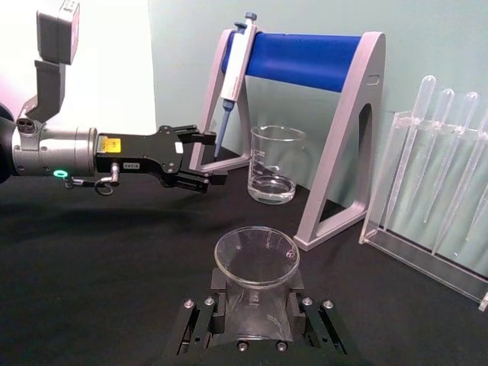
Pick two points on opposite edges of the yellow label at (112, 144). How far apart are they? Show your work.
True size: about 2.1 cm
Opposite edges: (100, 143), (120, 145)
Size in the image = sqrt((120 - 100)^2 + (145 - 143)^2) = 20 px
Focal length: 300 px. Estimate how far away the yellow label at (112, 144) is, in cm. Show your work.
Distance from the camera = focal length * true size / size in the image = 300 * 2.1 / 20 = 31.5 cm
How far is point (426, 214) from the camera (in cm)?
42.0
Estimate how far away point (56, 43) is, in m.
0.23
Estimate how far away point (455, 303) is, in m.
0.33
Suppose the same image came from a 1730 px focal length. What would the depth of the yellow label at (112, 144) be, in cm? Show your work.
Distance from the camera = focal length * true size / size in the image = 1730 * 2.1 / 20 = 181.7 cm
